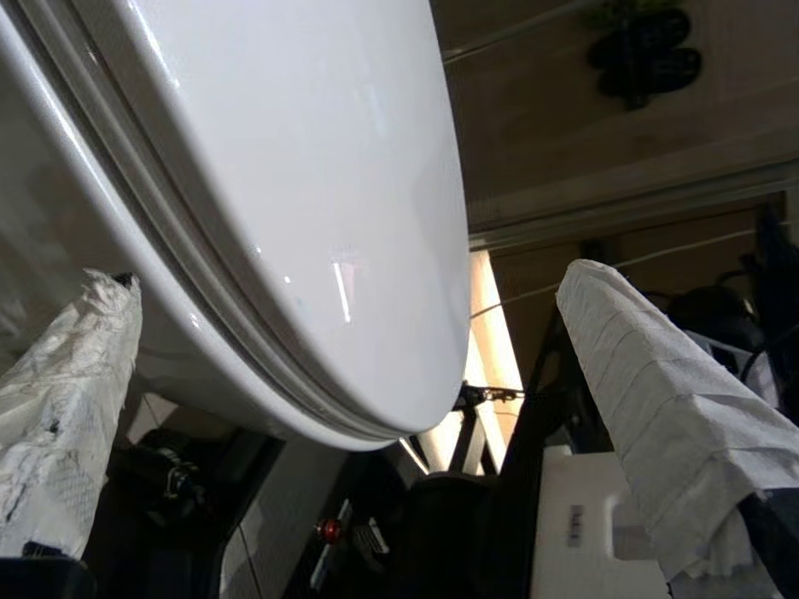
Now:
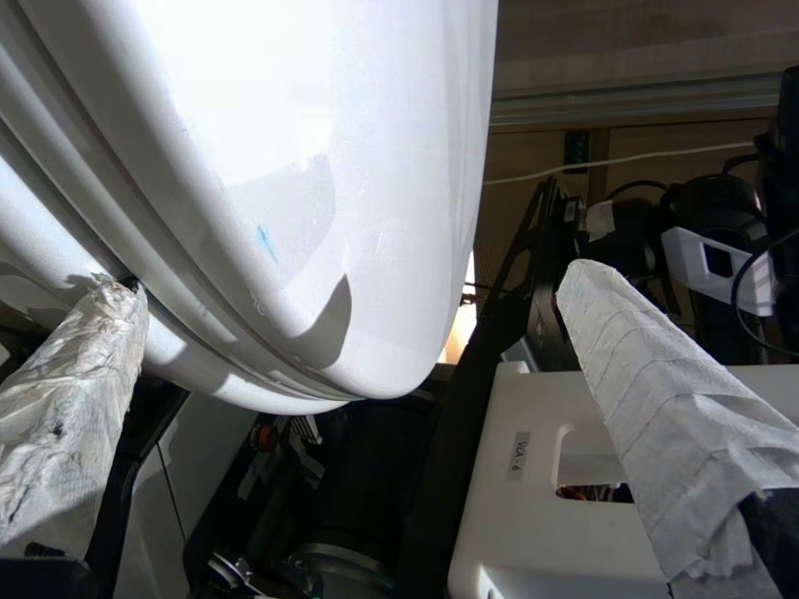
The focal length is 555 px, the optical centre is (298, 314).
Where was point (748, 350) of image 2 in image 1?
hidden
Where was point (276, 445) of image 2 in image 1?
[341, 539]
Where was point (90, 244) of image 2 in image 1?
[201, 316]
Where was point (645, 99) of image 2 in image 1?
[644, 206]
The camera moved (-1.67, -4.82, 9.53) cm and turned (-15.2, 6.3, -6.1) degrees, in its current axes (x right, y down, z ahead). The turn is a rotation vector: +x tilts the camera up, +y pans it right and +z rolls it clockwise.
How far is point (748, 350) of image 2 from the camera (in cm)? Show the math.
Match in image 1: hidden, so can't triangulate
Depth by eye ≈ 55.2 cm
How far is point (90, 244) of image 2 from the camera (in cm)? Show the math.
Match in image 1: (201, 316)
Lens distortion: small
Without the rotation = (201, 316) rotated by (15.2, -6.3, 6.1) degrees = (140, 149)
Parallax in y = 149 - 244 = -95 px
Pixels from centre = 149 - 314 = -165 px
Depth = (focal length · move down - pixels from centre · move ahead) / parallax = (555 · (-4.82) - (-165) · 9.53) / (-95) = (-2675.1 - (-1572.45)) / (-95) = -1102.65 / (-95) = 11.6 cm
